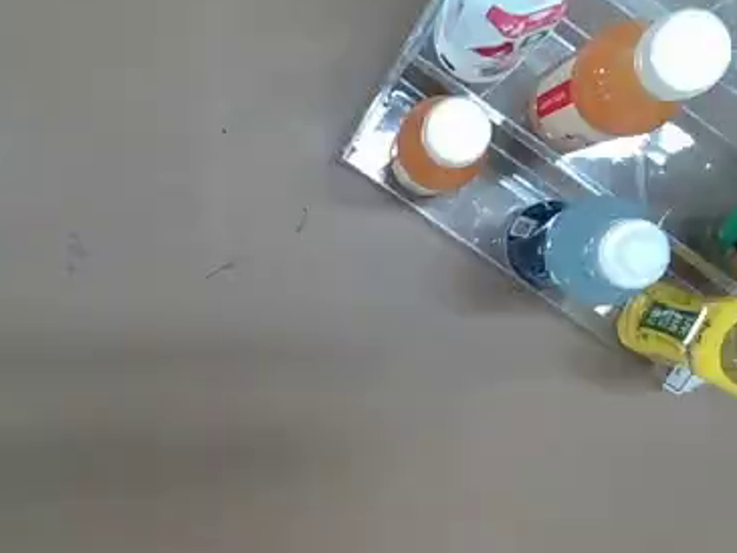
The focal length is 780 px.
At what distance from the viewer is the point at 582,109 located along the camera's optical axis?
454 mm

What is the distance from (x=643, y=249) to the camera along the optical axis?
443mm

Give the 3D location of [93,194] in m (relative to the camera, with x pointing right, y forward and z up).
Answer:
(-0.231, 0.659, 0.068)

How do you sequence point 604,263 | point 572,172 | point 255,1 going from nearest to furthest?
point 604,263, point 572,172, point 255,1

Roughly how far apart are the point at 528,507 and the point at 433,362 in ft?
0.514

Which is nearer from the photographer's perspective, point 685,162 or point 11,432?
point 685,162

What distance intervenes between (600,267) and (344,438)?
12.14 inches

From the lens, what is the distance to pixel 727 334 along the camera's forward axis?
0.505 m

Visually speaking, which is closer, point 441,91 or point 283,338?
point 441,91

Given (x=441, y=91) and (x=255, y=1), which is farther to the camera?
(x=255, y=1)

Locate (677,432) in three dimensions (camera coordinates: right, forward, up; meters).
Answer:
(0.271, 0.681, -0.138)

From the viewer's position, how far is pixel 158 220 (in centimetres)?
66.1

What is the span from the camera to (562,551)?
68.6 cm

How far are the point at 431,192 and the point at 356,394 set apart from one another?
0.646 ft

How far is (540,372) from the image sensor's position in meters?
0.676

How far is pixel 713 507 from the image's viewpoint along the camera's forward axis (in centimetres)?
68.6

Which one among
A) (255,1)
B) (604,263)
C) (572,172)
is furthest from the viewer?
(255,1)

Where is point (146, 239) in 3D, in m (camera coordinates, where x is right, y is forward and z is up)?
(-0.188, 0.662, 0.031)

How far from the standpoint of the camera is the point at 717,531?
687 mm

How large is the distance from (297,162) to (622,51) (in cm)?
32.0

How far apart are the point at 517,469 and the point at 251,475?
0.234m

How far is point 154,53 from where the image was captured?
0.653 metres

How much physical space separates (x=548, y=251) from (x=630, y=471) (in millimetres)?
279
